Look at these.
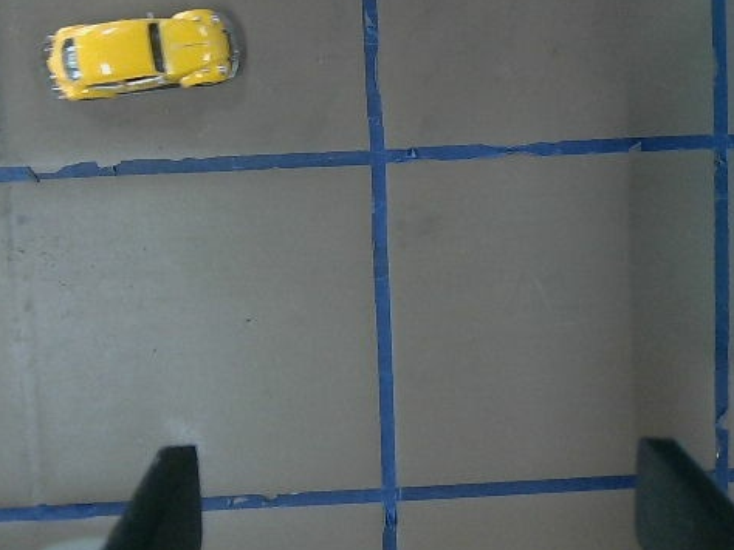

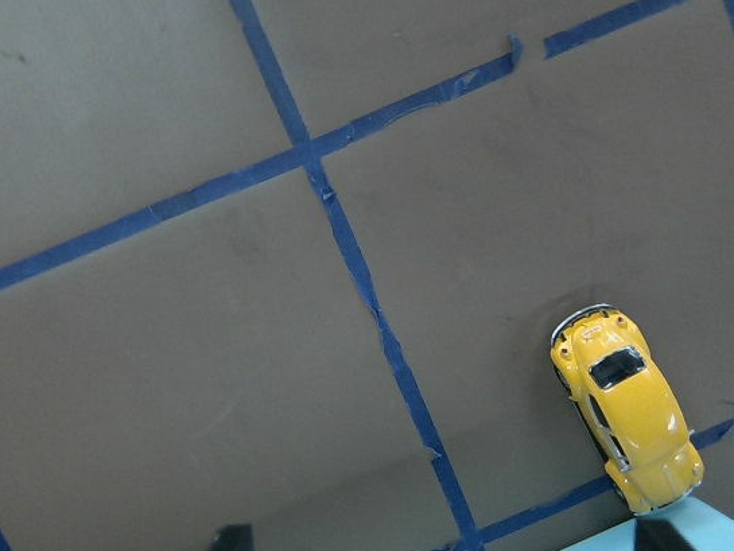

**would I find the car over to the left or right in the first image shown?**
Left

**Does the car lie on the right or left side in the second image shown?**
Right

